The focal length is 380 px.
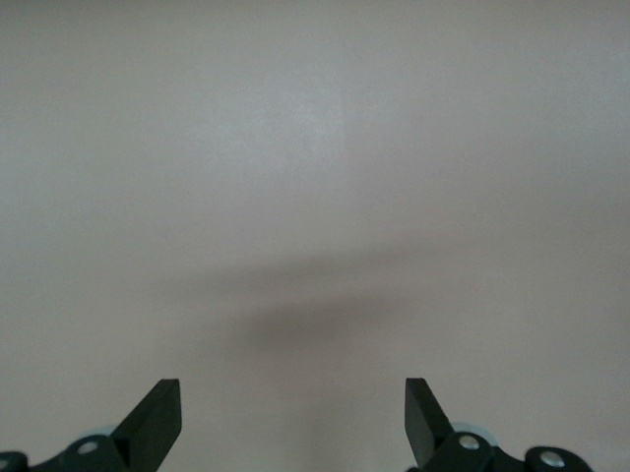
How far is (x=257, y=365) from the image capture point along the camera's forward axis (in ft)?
1.94

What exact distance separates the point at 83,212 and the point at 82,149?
89 millimetres

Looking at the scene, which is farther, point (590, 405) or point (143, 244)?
point (590, 405)

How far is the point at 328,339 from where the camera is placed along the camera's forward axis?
1.932ft

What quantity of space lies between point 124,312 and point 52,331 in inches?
4.45

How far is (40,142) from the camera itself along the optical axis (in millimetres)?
528

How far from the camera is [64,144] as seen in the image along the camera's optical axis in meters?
0.53

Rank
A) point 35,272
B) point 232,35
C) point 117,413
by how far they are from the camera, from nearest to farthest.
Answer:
point 232,35
point 35,272
point 117,413

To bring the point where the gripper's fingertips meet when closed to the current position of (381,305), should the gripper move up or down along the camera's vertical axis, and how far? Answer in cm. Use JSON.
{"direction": "down", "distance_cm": 3.7}

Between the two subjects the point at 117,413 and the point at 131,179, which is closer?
the point at 131,179

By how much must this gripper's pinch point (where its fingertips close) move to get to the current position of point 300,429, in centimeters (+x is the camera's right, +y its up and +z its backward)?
(-1.8, -24.2, -44.5)

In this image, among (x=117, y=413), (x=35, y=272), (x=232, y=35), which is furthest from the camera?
(x=117, y=413)

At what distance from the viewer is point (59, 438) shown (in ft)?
1.95

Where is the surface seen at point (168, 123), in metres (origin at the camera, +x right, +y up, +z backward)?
(-0.209, 0.164, -0.532)

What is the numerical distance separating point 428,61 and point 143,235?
479 mm

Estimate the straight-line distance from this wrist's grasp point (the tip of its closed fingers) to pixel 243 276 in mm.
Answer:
417

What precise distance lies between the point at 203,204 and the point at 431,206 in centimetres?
33.4

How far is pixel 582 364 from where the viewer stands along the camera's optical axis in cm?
61.3

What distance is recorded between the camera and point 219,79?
1.726 feet

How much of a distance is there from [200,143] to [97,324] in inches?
12.38

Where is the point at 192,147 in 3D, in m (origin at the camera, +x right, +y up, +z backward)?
(-0.178, 0.131, -0.538)

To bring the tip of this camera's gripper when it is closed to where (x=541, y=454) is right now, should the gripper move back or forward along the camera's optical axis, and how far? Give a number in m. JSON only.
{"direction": "back", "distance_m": 0.068}

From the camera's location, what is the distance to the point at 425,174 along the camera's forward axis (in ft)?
1.83

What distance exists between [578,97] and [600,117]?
46 millimetres

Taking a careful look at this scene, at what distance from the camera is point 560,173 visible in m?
0.56

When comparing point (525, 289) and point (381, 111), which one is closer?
point (381, 111)

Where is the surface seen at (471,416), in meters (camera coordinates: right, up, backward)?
(0.250, -0.288, -0.618)
